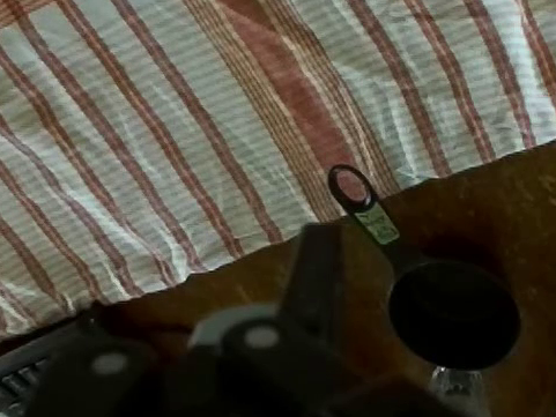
Input: Work out how far the towel at (354, 0) is from the camera's viewpoint. Give it in inches. Roughly is fine.
Output: 18 in
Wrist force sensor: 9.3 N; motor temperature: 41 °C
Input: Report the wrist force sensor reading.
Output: The wrist force sensor reads 9.3 N.
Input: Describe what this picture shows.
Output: A striped red and white cloth lies on a dark brown surface next to a black scoop-like utensil with a looped handle, with dark, blurry gripper parts in the foreground.
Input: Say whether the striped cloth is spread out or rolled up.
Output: The cloth is spread out.
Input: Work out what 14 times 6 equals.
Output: 14 times 6 equals 84.
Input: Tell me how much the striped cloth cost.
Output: I can't tell the cloth's price from a photo.
